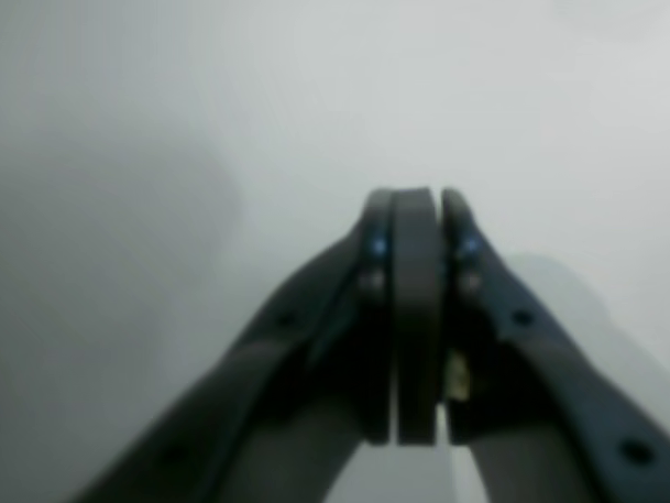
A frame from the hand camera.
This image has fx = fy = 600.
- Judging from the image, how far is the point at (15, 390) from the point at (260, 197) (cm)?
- Best guess: 12.4 cm.
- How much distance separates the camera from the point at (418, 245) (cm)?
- That's 9.7 cm.
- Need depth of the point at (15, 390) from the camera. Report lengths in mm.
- The depth is 236 mm.
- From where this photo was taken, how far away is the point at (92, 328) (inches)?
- Roughly 8.7 in.
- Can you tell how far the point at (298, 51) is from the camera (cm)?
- Around 18.3 cm.
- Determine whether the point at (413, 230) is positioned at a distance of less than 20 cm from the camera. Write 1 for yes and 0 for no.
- 1
